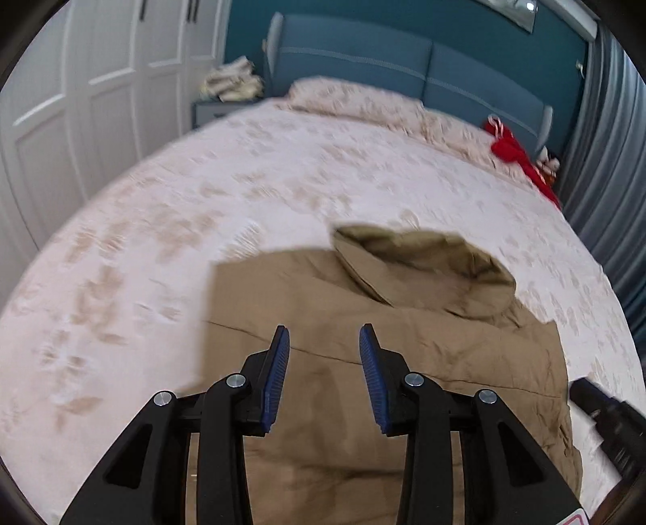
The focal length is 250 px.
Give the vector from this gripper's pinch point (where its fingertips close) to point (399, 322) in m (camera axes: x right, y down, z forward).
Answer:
(0.066, 0.010, 0.081)

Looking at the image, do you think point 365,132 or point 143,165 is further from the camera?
point 365,132

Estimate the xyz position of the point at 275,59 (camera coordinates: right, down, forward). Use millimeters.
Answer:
(-291, -1266, 1072)

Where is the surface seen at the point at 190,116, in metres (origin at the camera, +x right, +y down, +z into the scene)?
(-0.885, -1.027, 1.252)

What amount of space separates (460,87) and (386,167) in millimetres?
1110

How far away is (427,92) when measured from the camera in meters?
1.10

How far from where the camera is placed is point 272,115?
33.98 inches

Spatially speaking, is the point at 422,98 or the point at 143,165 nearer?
the point at 143,165

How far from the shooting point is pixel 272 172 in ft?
1.61

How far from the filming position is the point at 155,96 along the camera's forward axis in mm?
862

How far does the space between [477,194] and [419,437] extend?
795 mm

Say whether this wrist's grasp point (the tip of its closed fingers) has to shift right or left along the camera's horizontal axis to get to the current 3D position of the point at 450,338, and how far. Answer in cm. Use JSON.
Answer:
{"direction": "right", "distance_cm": 11.4}

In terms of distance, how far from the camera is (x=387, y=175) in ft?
1.90

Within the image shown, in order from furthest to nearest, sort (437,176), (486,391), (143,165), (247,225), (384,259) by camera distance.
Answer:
1. (437,176)
2. (143,165)
3. (247,225)
4. (384,259)
5. (486,391)

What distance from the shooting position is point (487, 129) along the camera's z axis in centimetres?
107.3

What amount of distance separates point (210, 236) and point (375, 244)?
0.23 metres

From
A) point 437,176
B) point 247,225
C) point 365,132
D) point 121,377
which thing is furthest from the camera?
point 365,132

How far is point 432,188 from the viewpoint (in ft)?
1.91

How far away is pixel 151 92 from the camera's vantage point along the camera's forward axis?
2.694 feet

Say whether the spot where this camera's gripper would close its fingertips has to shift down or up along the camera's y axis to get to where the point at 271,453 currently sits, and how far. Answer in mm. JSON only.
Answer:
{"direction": "down", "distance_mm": 98}

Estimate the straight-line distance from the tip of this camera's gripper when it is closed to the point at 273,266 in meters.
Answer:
0.16

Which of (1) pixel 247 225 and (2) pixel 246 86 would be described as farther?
(2) pixel 246 86

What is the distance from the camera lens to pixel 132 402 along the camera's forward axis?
0.16 m

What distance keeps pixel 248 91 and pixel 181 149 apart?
99.1cm

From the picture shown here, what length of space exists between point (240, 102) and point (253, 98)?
82mm

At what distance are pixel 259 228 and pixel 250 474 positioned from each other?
1.026ft

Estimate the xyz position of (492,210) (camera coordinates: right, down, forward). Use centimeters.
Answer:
(48.4, -17.7, 59.0)
